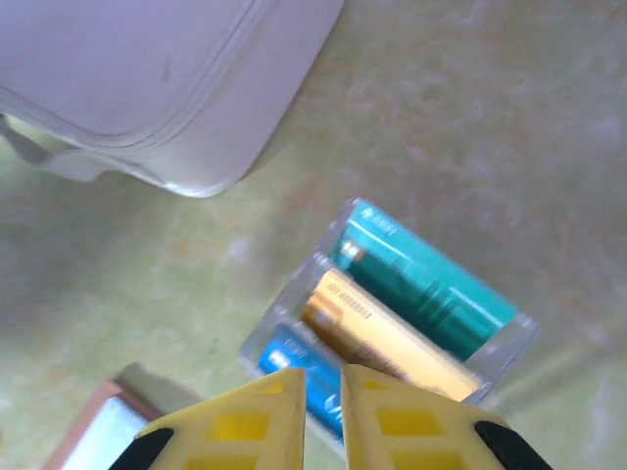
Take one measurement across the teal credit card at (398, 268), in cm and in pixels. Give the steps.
Real span ≈ 8.4 cm
Endpoints: (343, 228), (491, 336)
Span in the image = √((491 - 343)² + (336 - 228)²) = 183 px
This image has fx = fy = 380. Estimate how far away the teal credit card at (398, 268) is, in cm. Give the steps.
Depth = focal length × real span / span in the image = 380 × 8.4 / 183 = 17.4 cm
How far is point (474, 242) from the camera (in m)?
0.24
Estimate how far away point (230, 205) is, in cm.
26.6
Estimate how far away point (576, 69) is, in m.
0.25
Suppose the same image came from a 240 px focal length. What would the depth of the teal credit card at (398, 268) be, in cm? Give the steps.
Depth = focal length × real span / span in the image = 240 × 8.4 / 183 = 11.0 cm
